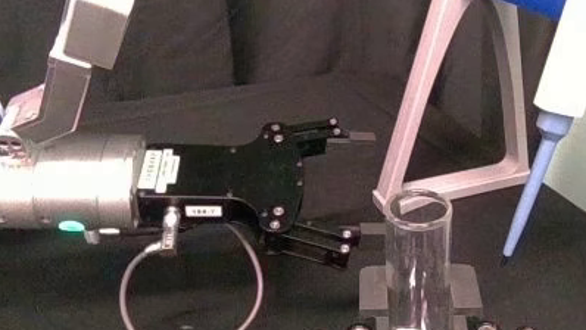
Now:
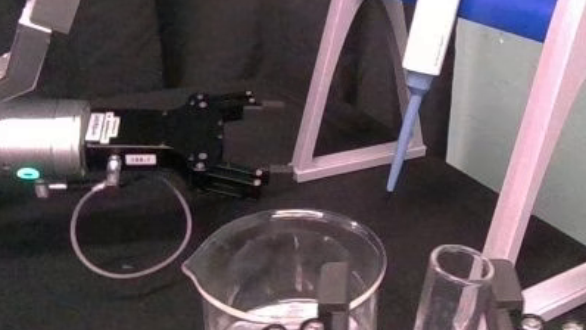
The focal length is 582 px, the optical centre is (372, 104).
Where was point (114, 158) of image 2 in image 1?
[171, 210]
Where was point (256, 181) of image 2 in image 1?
[344, 247]
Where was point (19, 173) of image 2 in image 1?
[61, 226]
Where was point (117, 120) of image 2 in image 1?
[176, 159]
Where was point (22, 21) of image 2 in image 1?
[55, 54]
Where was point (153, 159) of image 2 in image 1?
[219, 212]
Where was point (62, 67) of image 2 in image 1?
[125, 62]
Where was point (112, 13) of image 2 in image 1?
[180, 4]
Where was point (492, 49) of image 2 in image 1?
out of view
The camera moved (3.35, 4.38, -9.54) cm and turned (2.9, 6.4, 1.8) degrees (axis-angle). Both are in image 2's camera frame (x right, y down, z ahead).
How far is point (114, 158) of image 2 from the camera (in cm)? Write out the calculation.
In image 1: (171, 210)
Lens distortion: small
Without the rotation = (171, 210) rotated by (-2.9, -6.4, -1.8) degrees = (96, 254)
Shift in y = 254 - 158 = 96 px
Pixels from centre = 254 - 104 = 150 px
Depth = (focal length * move down - pixels from centre * move ahead) / shift = (582 * 4.38 - 150 * (-9.54)) / 96 = (2549.16 - (-1431)) / 96 = 3980.16 / 96 = 41.5 cm
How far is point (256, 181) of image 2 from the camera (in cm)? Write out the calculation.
In image 1: (344, 247)
Lens distortion: small
Without the rotation = (344, 247) rotated by (-2.9, -6.4, -1.8) degrees = (282, 282)
Shift in y = 282 - 181 = 101 px
Pixels from centre = 282 - 104 = 178 px
Depth = (focal length * move down - pixels from centre * move ahead) / shift = (582 * 4.38 - 178 * (-9.54)) / 101 = (2549.16 - (-1698.12)) / 101 = 4247.28 / 101 = 42.1 cm
